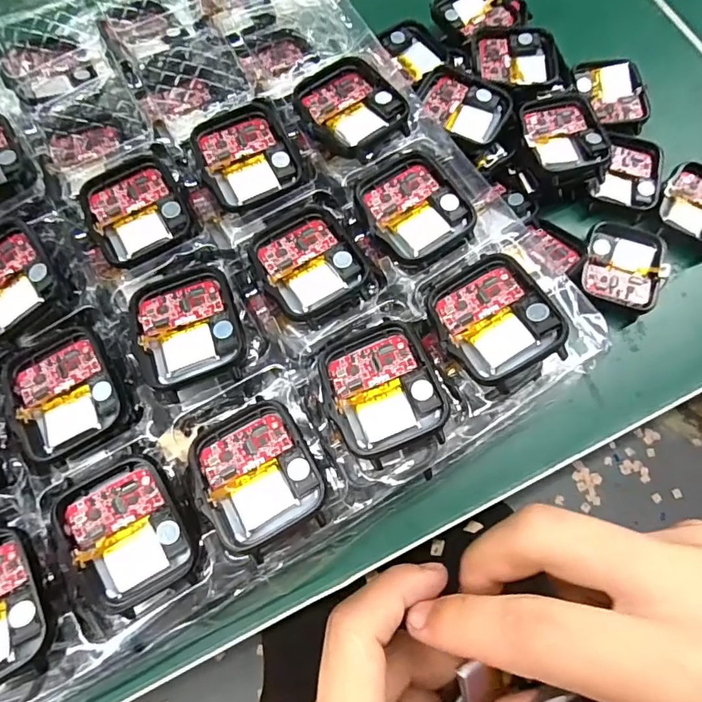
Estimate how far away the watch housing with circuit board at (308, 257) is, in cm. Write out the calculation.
Opposite edges: (283, 220), (333, 310)
Real size ≈ 4.0 cm
Apparent size = √((333 − 283)² + (310 − 220)²) = 103 px
Focal length ≈ 480 px
Depth = focal length × real size ÷ apparent size = 480 × 4.0 ÷ 103 = 18.6 cm
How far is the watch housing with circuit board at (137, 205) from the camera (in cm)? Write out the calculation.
Opposite edges: (89, 232), (182, 187)
Real size ≈ 4.2 cm
Apparent size = √((182 − 89)² + (232 − 187)²) = 103 px
Depth = focal length × real size ÷ apparent size = 480 × 4.2 ÷ 103 = 19.6 cm
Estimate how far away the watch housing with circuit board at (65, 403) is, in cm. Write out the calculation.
Opposite edges: (7, 422), (117, 370)
Real size ≈ 4.4 cm
Apparent size = √((117 − 7)² + (422 − 370)²) = 122 px
Depth = focal length × real size ÷ apparent size = 480 × 4.4 ÷ 122 = 17.3 cm
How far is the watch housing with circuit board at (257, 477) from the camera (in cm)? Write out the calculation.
Opposite edges: (224, 421), (284, 532)
Real size ≈ 4.2 cm
Apparent size = √((284 − 224)² + (532 − 421)²) = 126 px
Depth = focal length × real size ÷ apparent size = 480 × 4.2 ÷ 126 = 16.0 cm
